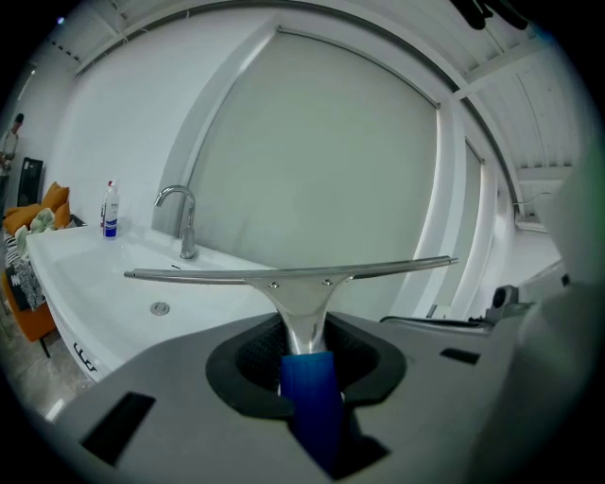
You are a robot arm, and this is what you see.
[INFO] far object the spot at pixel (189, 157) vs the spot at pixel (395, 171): The spot at pixel (395, 171)
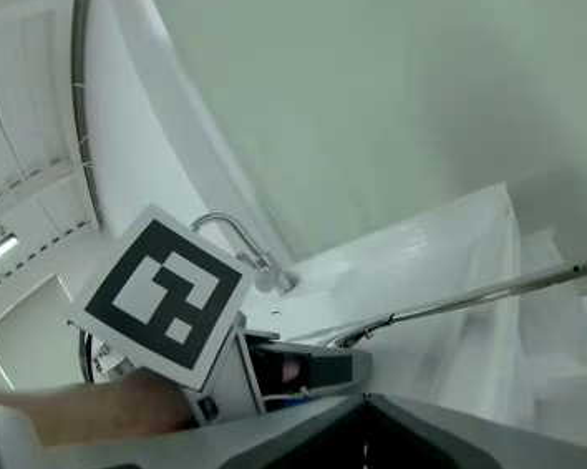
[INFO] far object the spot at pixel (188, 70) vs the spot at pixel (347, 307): The spot at pixel (188, 70)
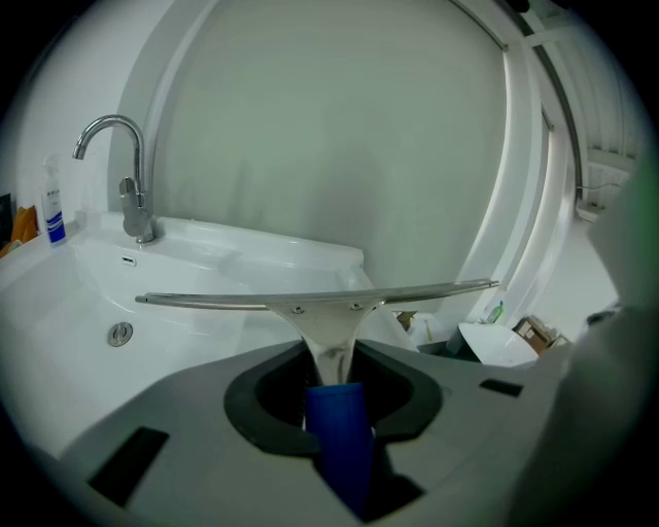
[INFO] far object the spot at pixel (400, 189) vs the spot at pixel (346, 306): The spot at pixel (400, 189)
